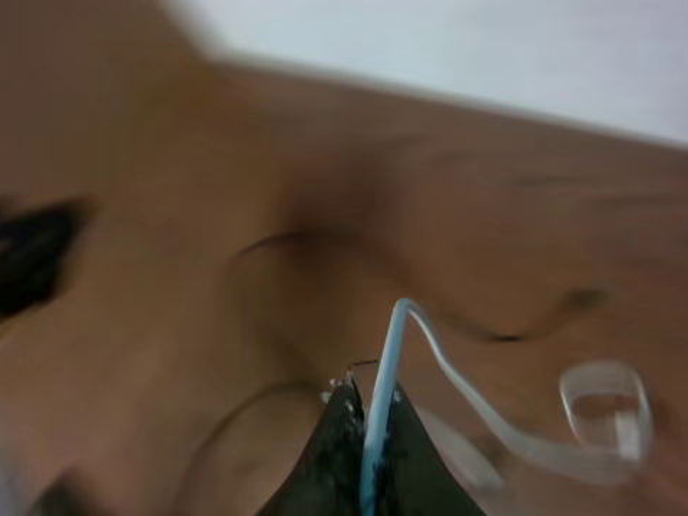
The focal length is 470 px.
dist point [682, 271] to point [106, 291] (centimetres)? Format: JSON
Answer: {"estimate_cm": 82}
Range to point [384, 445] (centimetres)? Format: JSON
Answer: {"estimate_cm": 7}
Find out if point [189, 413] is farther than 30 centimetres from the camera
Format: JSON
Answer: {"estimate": true}
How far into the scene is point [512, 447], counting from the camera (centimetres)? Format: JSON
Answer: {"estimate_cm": 45}
